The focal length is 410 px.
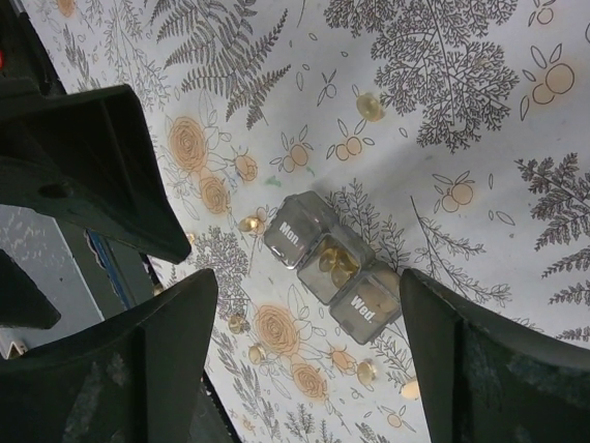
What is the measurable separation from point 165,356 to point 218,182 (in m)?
0.195

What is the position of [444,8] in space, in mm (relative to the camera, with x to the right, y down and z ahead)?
(65, -92, 173)

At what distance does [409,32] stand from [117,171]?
0.141 m

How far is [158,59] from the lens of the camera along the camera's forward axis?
0.290 m

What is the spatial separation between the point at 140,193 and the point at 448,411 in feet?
0.469

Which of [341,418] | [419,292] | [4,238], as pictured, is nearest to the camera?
[419,292]

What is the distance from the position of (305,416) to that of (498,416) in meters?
0.249

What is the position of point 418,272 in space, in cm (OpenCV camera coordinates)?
(4.2, 1.8, 13.7)

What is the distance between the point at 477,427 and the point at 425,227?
13.2 cm

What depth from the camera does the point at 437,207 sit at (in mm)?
197

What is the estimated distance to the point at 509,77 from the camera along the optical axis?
6.48 inches

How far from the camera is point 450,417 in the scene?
9.6cm

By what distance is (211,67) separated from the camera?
10.30 inches

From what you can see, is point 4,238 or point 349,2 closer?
point 349,2

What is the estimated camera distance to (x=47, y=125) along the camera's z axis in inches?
5.45

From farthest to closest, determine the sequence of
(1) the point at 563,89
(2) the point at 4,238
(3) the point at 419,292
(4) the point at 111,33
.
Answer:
(2) the point at 4,238, (4) the point at 111,33, (1) the point at 563,89, (3) the point at 419,292

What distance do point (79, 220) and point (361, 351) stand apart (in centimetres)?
17.5

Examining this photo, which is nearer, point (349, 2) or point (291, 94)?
point (349, 2)

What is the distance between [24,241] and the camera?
520 millimetres

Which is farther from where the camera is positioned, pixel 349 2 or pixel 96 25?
pixel 96 25

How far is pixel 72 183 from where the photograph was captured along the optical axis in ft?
0.432

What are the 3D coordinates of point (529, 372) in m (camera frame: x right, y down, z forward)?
(0.037, 0.024, 0.061)

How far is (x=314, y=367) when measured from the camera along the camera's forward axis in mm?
276
